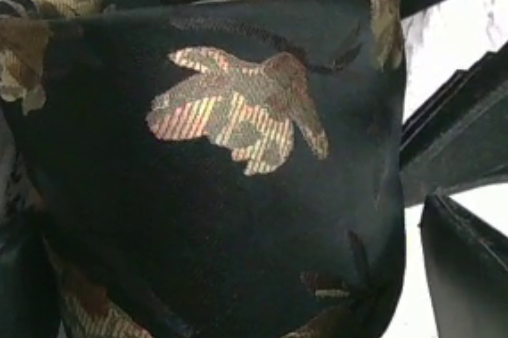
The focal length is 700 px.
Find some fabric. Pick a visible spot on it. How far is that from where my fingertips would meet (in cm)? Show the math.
Where the fingertips would meet: at (248, 212), depth: about 14.9 cm
Fabric: at (200, 102), depth: about 10.9 cm
Forward = object depth - fingertip depth = 10.9 - 14.9 = -4.0 cm
Right of the fingertips: about -0.6 cm
Down from the fingertips: about -2.2 cm
Total distance = sqrt(forward^2 + right^2 + down^2) = sqrt((-4.0)^2 + (-0.6)^2 + (-2.2)^2) = 4.6 cm
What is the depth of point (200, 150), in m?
0.11
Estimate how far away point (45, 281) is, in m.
0.13
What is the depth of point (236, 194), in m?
0.11
